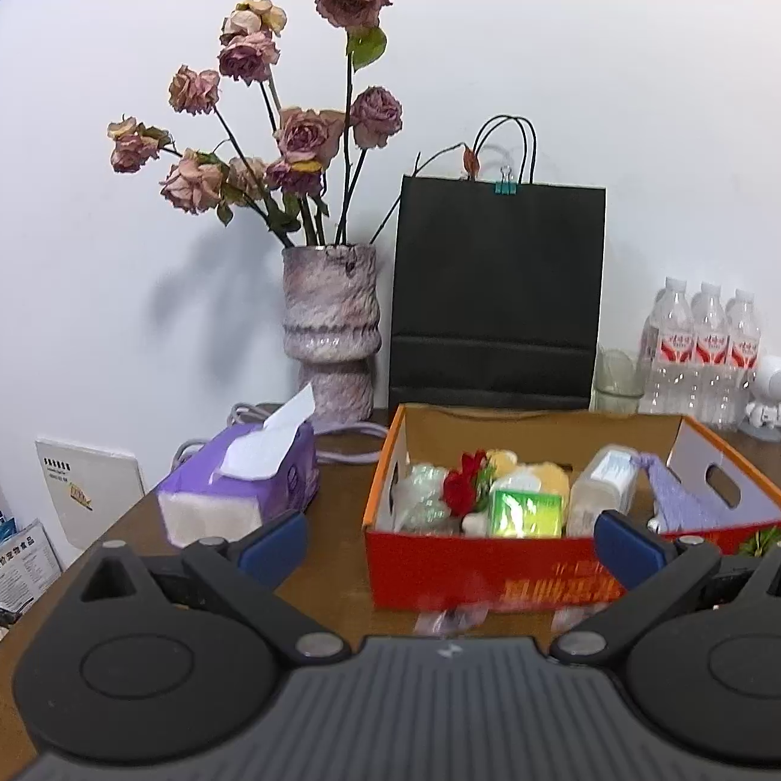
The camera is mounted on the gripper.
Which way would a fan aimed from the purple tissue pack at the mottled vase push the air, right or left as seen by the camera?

right

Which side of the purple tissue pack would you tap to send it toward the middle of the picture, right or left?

left

